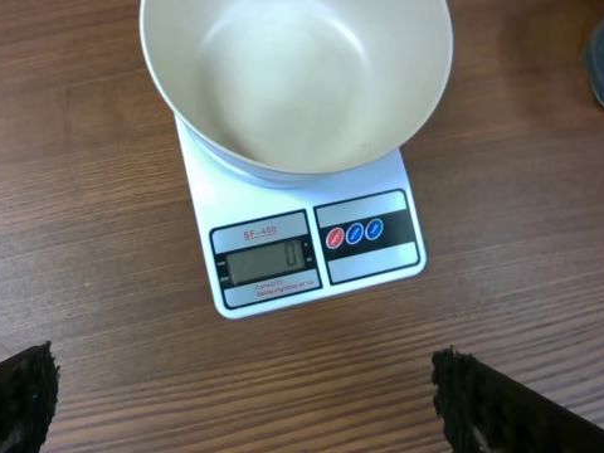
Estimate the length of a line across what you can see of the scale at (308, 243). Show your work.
Actual size ≈ 14.9 cm
Opposite edges: (198, 220), (405, 174)
Size in the image = √((405 − 198)² + (220 − 174)²) = 212 px
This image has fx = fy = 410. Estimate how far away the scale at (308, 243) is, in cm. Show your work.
Depth = focal length × actual size / size in the image = 410 × 14.9 / 212 = 28.8 cm
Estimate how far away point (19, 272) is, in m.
0.280
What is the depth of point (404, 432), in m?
0.282
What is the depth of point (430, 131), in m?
0.322
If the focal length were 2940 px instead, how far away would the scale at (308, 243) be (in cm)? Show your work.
Depth = focal length × actual size / size in the image = 2940 × 14.9 / 212 = 206.6 cm
